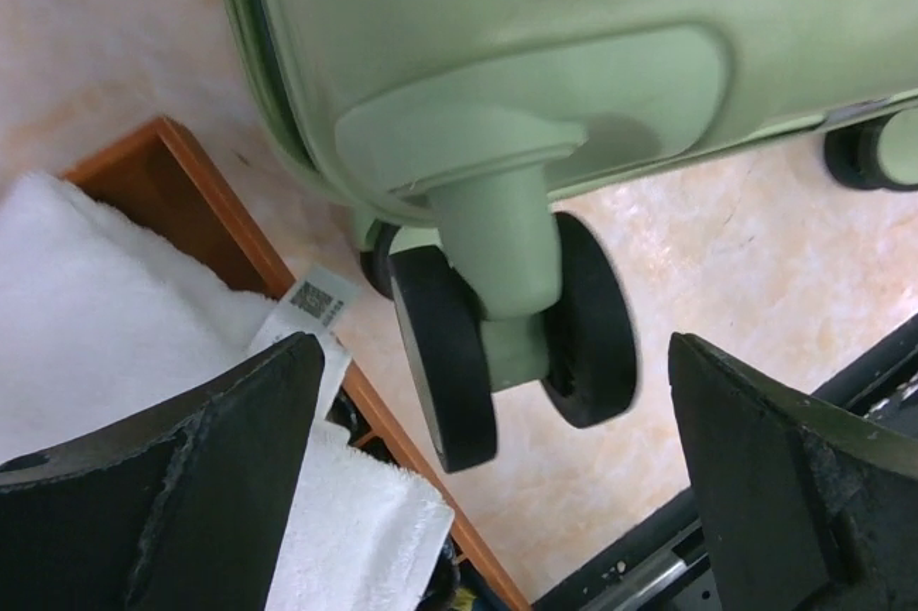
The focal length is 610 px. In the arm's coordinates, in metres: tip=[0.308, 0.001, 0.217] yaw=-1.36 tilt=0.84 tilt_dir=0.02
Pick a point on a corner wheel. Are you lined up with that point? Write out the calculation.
Corner wheel: at (889, 153)
Going straight down, the gripper lands at: (493, 351)
Offset right in the picture ≈ 0.271 m
Offset up in the picture ≈ 0.080 m
Picture right, in the arm's axes = (cos(yaw), sin(yaw)) = (cos(-1.36), sin(-1.36)) = (0.209, -0.978)
Picture up, in the arm's axes = (-sin(yaw), cos(yaw)) = (0.978, 0.209)
Move = offset right × picture right + offset up × picture up = 0.271 × (0.209, -0.978) + 0.080 × (0.978, 0.209) = (0.135, -0.248) m
Target = tip + move = (0.308, 0.001) + (0.135, -0.248) = (0.443, -0.247) m
Distance to move = √(0.135² + (-0.248)²) = 0.282 m
Lined up (within 0.02 m)? 0.282 ≥ 0.02, so no
